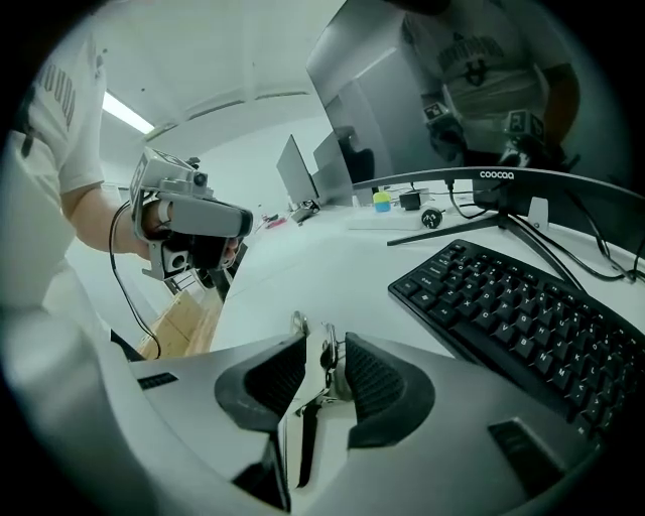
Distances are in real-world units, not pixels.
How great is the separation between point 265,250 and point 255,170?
2.967m

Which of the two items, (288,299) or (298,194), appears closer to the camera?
(288,299)

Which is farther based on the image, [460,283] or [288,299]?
[288,299]

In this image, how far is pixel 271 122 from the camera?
253.3cm

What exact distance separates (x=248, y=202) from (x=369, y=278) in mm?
3240

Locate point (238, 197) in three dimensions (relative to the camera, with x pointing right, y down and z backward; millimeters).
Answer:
(-1739, -1229, -2691)

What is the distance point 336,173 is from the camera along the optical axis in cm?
76.0

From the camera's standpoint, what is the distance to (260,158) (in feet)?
8.731

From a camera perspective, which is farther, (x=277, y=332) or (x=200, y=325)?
(x=200, y=325)

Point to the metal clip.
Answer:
(325, 365)

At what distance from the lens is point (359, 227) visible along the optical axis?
42.2 centimetres

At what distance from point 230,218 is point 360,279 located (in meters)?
0.184

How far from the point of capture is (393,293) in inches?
6.23

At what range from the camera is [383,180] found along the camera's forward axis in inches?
11.15

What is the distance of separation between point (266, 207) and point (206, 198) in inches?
121.81

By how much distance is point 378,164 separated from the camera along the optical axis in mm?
270

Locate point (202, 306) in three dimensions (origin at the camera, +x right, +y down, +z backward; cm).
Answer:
(-209.6, 83.2, -211.3)

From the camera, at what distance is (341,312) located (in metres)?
0.179
